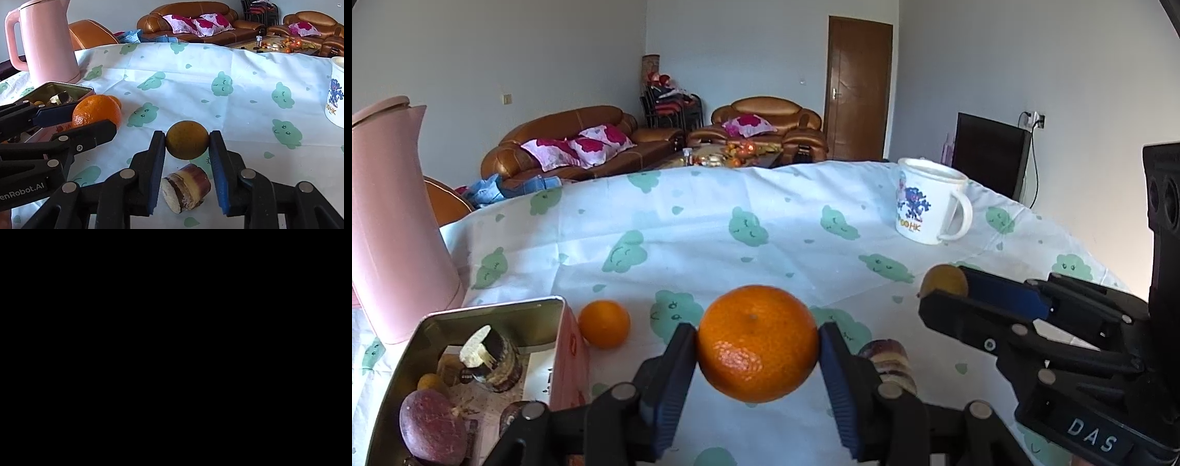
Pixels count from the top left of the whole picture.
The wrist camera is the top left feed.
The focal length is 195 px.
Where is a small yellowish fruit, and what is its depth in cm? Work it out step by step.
Location: (187, 139)
Endpoints: (187, 120), (187, 160)
Size in pixels = 160 - 120 = 40 px
True size ≈ 2.5 cm
Distance from the camera = focal length · true size / size in pixels = 195 · 2.5 / 40 = 12.2 cm
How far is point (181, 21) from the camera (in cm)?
250.0
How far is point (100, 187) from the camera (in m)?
0.071
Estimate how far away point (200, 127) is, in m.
0.119
